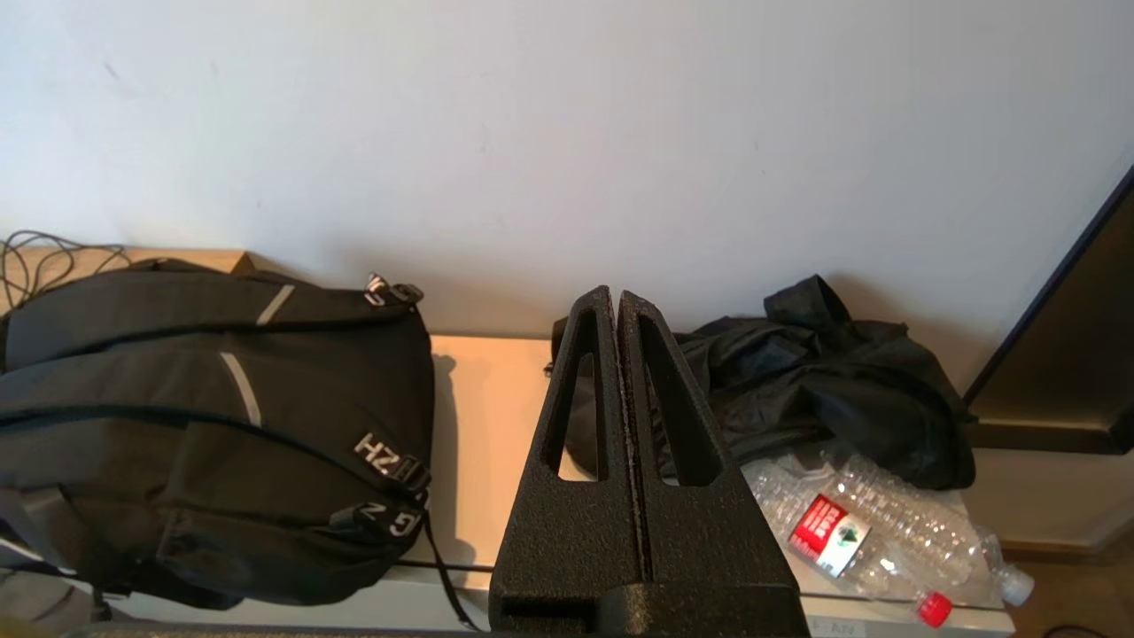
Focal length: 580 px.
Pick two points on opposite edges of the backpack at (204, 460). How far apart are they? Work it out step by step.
True size ≈ 30.9 cm
Edges: (186, 603), (229, 272)
Size in pixels = √((229 − 186)² + (603 − 272)²) = 334 px
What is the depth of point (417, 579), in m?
0.59
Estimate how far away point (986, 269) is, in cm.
67.7
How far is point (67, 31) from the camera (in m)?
0.56
